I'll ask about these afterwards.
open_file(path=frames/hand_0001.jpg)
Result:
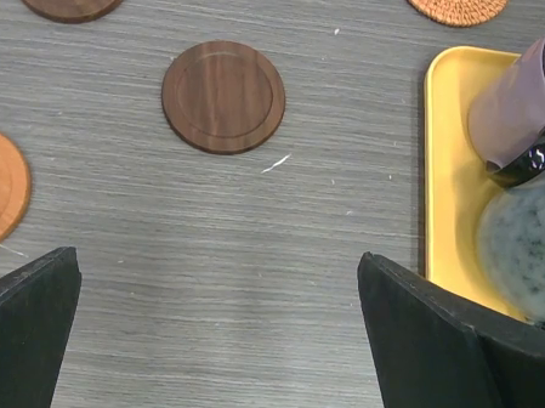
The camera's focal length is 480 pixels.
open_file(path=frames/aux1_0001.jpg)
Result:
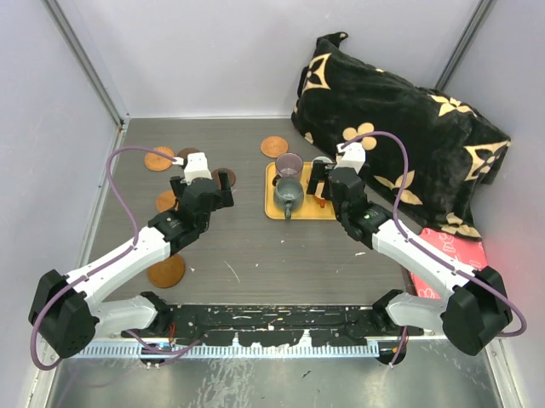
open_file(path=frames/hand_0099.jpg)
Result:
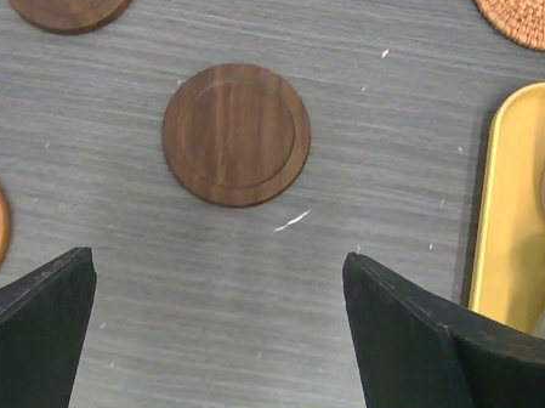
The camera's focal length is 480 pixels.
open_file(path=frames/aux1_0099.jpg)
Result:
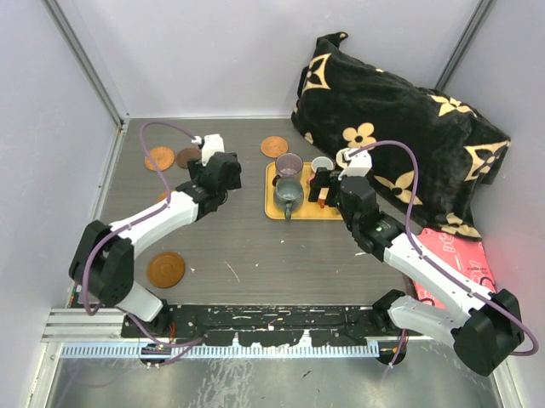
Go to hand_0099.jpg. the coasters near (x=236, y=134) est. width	0.09 m
